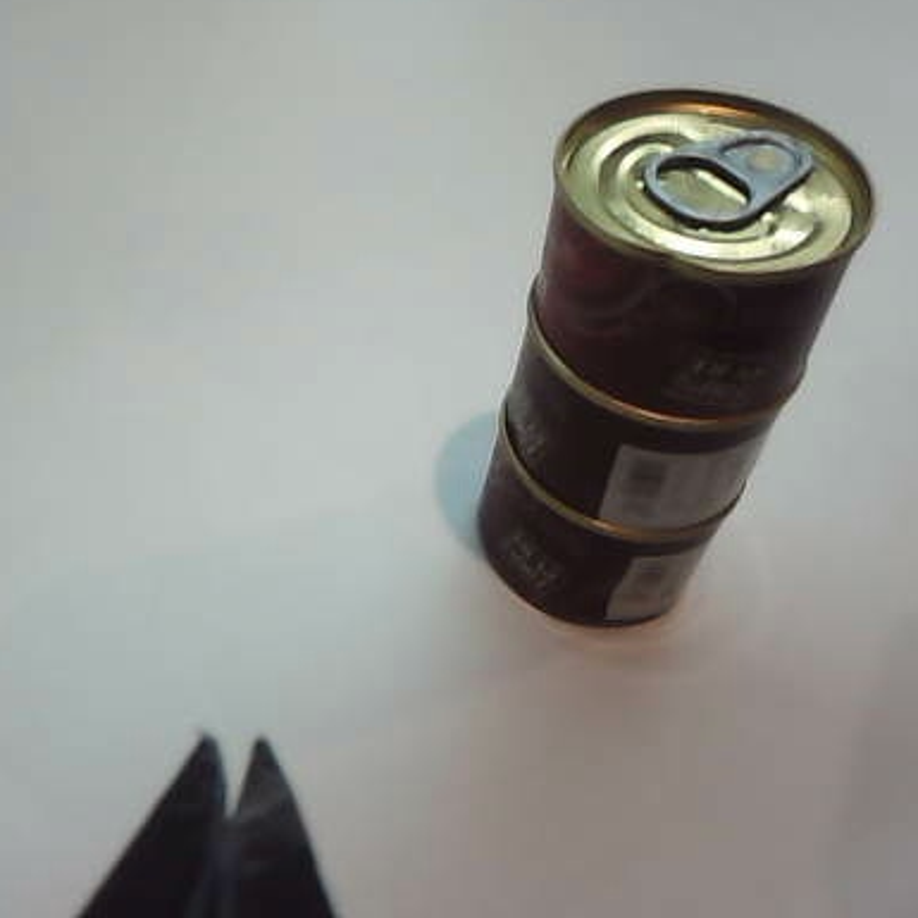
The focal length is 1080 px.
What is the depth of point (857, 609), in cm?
25.2
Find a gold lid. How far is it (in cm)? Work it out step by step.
Pixel: (728, 184)
Edge pixels: (560, 148), (870, 217)
Size in the image = √((870 - 560)² + (217 - 148)²) = 318 px
Real size ≈ 5.3 cm
Distance = focal length × real size / size in the image = 1080 × 5.3 / 318 = 18.0 cm
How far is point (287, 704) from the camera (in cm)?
22.6
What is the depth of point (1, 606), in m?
0.239
